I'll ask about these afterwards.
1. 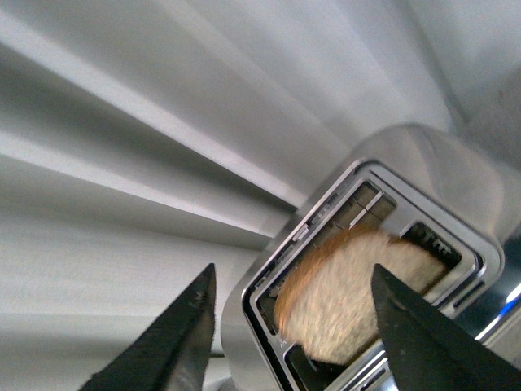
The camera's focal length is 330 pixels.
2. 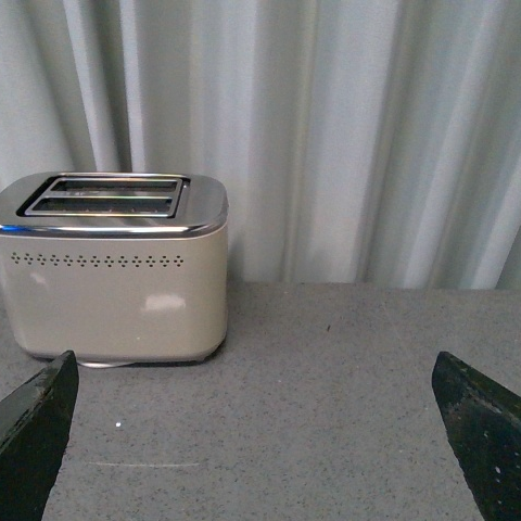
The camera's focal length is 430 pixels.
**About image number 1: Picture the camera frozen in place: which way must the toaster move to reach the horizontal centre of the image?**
Left

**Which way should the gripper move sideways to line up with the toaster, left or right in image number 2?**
Left

